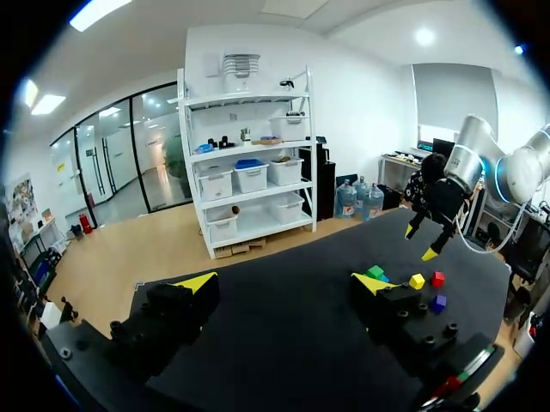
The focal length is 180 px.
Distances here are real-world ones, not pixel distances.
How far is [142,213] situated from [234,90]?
2729mm

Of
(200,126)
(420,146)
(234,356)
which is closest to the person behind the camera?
(234,356)

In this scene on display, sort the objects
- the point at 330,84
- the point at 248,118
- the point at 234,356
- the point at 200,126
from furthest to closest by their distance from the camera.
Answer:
the point at 330,84
the point at 248,118
the point at 200,126
the point at 234,356

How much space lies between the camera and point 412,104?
87.95 inches

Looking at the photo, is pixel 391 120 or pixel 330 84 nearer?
pixel 330 84

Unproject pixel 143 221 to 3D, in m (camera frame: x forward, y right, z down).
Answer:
(2.285, -2.270, 0.196)

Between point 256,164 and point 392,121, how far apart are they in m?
2.383

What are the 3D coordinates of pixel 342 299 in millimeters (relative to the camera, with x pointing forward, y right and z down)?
(369, 138, 211)

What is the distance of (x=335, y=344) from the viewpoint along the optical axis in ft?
0.876

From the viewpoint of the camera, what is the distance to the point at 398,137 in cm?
245.7

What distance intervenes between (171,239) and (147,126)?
1.898m

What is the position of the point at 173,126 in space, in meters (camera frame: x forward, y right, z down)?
(2.229, -1.720, -1.301)

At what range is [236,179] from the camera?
5.039 feet

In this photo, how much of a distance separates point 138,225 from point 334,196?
2.928 metres

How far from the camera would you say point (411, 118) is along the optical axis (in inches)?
92.73

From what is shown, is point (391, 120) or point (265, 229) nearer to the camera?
point (265, 229)

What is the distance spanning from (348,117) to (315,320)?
240.7 centimetres

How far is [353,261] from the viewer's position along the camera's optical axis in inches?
19.24

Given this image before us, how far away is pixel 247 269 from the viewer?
1.591 feet

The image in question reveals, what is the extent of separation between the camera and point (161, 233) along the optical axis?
200.4cm

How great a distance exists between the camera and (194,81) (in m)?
1.296

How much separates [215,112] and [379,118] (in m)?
2.277

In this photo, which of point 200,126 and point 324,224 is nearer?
point 200,126
